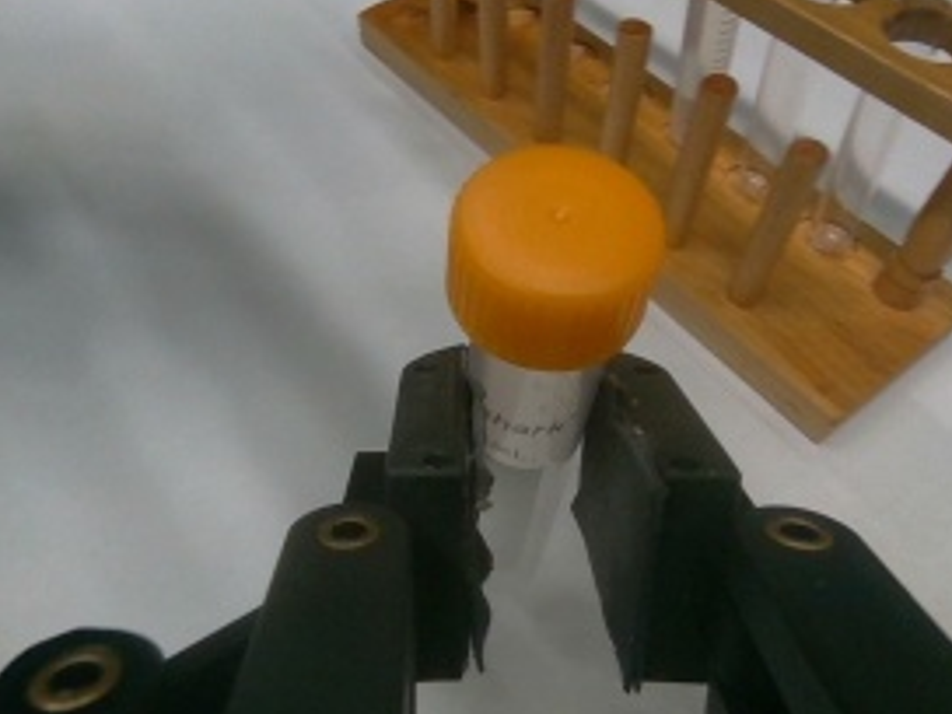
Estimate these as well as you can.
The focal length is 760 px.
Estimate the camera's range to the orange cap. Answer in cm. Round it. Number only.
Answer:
6
